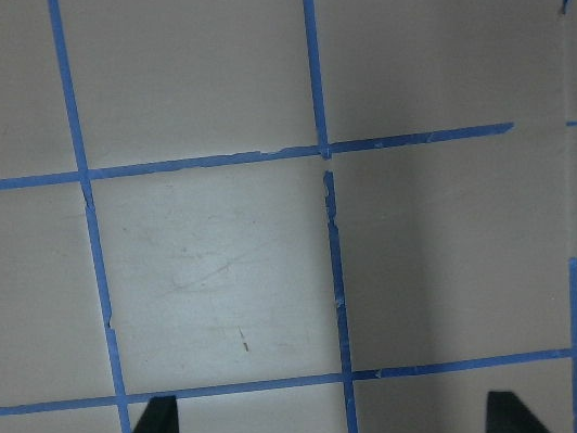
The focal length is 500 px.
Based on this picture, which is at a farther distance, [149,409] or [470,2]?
[470,2]

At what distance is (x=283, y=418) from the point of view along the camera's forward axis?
53.5cm

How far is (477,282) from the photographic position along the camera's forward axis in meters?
0.514

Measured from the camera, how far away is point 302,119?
0.492 m

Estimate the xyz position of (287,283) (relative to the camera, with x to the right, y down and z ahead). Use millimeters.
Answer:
(-1, 69, 514)

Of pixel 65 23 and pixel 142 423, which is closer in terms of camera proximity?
pixel 142 423

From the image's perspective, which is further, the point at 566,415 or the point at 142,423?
the point at 566,415

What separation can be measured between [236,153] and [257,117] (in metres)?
0.040

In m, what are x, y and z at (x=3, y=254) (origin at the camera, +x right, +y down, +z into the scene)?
(-0.289, 0.039, 0.510)

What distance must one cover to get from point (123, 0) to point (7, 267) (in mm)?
289

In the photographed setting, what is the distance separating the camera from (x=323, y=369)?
1.729 ft

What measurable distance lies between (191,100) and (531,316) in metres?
0.409

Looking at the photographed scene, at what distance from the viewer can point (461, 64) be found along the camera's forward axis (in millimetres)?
485

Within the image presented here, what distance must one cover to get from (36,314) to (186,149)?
0.232 m

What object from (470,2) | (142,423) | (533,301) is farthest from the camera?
(533,301)

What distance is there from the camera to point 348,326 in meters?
0.521

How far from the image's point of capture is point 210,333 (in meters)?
0.522

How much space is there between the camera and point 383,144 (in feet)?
1.625

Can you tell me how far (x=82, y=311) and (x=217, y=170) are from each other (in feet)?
0.666

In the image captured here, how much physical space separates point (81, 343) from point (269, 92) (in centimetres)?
32.2

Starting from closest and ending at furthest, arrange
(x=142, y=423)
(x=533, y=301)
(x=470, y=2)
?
1. (x=142, y=423)
2. (x=470, y=2)
3. (x=533, y=301)

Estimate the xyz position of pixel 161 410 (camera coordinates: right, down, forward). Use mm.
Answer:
(-34, 52, 134)

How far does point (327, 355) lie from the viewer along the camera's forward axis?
52.5 centimetres
